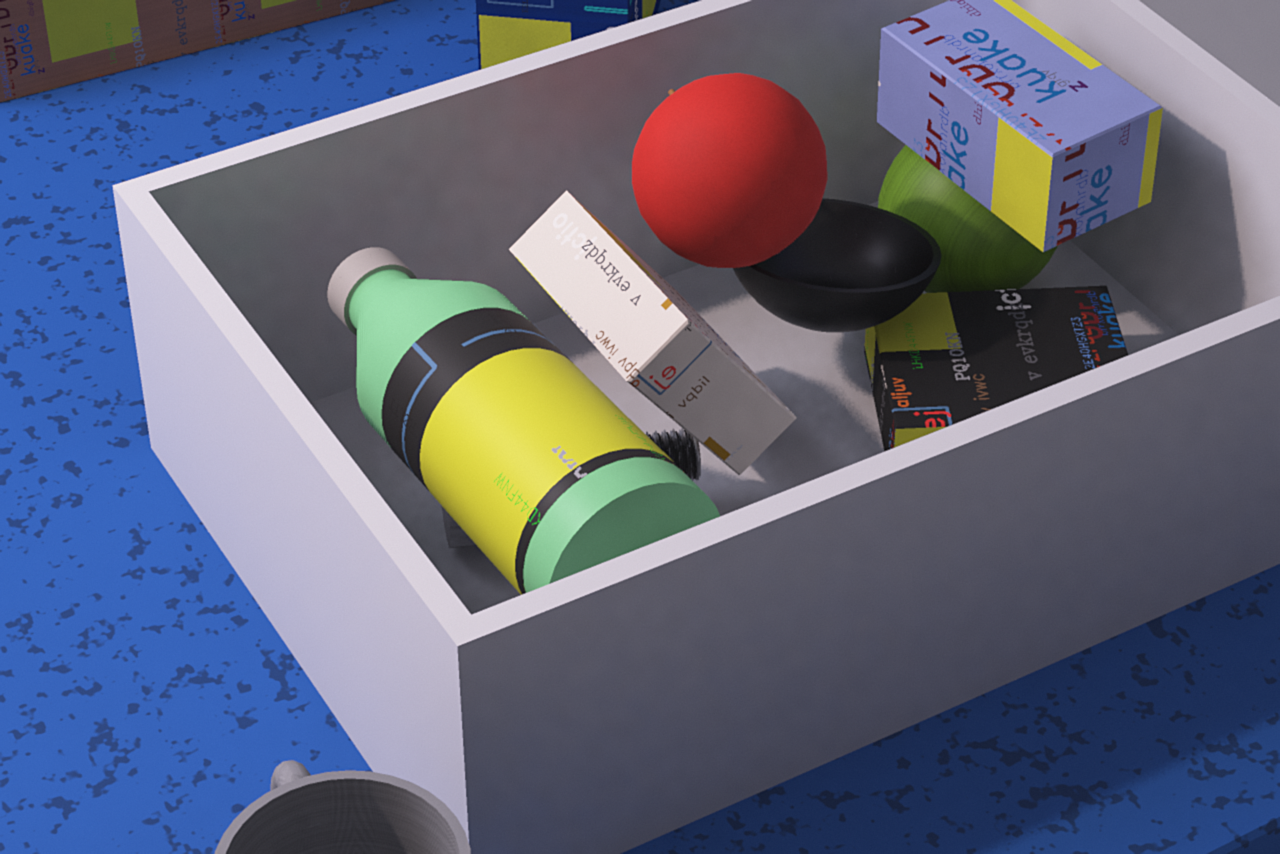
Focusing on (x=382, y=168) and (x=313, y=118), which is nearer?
(x=382, y=168)

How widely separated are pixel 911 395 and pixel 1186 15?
2013 mm

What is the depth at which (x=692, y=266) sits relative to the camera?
3.784 feet

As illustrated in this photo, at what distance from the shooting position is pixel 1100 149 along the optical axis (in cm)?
102.7

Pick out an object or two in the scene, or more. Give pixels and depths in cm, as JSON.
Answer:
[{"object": "box", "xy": [1018, 117], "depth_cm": 103.0}, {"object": "bottle", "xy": [505, 425], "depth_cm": 90.6}]

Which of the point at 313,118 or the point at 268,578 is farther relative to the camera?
the point at 313,118

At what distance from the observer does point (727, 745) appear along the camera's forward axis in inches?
36.20

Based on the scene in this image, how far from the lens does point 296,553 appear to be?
945 mm

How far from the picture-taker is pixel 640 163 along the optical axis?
1.020m

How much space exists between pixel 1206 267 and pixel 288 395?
1.227 feet

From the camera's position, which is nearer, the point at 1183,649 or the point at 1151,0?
the point at 1183,649

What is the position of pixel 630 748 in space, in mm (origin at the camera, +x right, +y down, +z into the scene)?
(-3, 100, 895)

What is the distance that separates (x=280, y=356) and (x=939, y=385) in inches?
9.58

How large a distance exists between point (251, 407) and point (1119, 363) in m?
0.280

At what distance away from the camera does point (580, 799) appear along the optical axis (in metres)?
0.896

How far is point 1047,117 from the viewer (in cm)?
103.0

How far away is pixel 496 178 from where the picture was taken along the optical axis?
1.073m

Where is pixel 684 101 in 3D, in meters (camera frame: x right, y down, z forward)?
(0.016, -0.114, 1.013)
